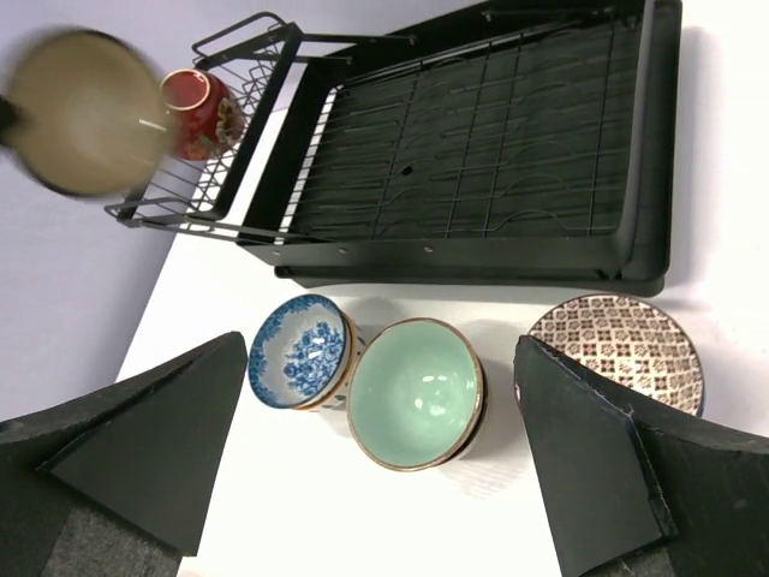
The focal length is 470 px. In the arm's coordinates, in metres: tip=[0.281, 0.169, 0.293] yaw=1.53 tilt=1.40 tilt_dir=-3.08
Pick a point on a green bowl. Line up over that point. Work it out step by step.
Green bowl: at (417, 392)
Spot straight below the gripper: (579, 460)
Gap right in the image ~ -0.121 m
Gap up in the image ~ 0.062 m
Image right, in the arm's axes = (cos(yaw), sin(yaw)) = (cos(1.53), sin(1.53)) = (0.041, 0.999)
Image up, in the arm's axes = (-sin(yaw), cos(yaw)) = (-0.999, 0.041)
Move = gap right * image right + gap up * image up = -0.121 * (0.041, 0.999) + 0.062 * (-0.999, 0.041) = (-0.067, -0.118) m
Target = tip + move = (0.281, 0.169) + (-0.067, -0.118) = (0.214, 0.051) m
Distance to move = sqrt((-0.067)**2 + (-0.118)**2) = 0.136 m
Lined up already (within 0.02 m)? 0.136 >= 0.02, so no
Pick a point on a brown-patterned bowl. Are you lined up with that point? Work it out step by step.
Brown-patterned bowl: at (615, 349)
Spot straight below the gripper: (579, 460)
Gap right in the image ~ 0.044 m
Gap up in the image ~ 0.075 m
Image right, in the arm's axes = (cos(yaw), sin(yaw)) = (cos(1.53), sin(1.53)) = (0.041, 0.999)
Image up, in the arm's axes = (-sin(yaw), cos(yaw)) = (-0.999, 0.041)
Move = gap right * image right + gap up * image up = 0.044 * (0.041, 0.999) + 0.075 * (-0.999, 0.041) = (-0.073, 0.047) m
Target = tip + move = (0.281, 0.169) + (-0.073, 0.047) = (0.208, 0.216) m
Distance to move = sqrt((-0.073)**2 + 0.047**2) = 0.087 m
Lined up (within 0.02 m)? 0.087 >= 0.02, so no
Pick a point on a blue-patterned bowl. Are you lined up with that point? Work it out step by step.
Blue-patterned bowl: at (298, 351)
Spot straight below the gripper: (579, 460)
Gap right in the image ~ -0.267 m
Gap up in the image ~ 0.128 m
Image right, in the arm's axes = (cos(yaw), sin(yaw)) = (cos(1.53), sin(1.53)) = (0.041, 0.999)
Image up, in the arm's axes = (-sin(yaw), cos(yaw)) = (-0.999, 0.041)
Move = gap right * image right + gap up * image up = -0.267 * (0.041, 0.999) + 0.128 * (-0.999, 0.041) = (-0.139, -0.261) m
Target = tip + move = (0.281, 0.169) + (-0.139, -0.261) = (0.142, -0.092) m
Distance to move = sqrt((-0.139)**2 + (-0.261)**2) = 0.296 m
Lined up (within 0.02 m)? 0.296 >= 0.02, so no
